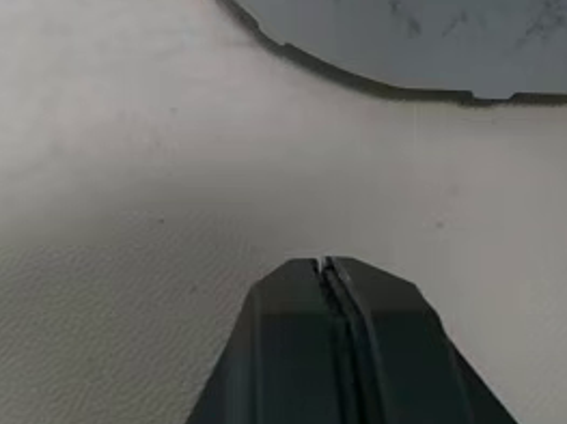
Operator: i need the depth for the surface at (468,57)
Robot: 0.121 m
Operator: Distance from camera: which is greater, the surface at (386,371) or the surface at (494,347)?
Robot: the surface at (494,347)
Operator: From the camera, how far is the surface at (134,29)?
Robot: 0.139 m
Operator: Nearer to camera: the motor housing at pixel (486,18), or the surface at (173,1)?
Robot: the motor housing at pixel (486,18)
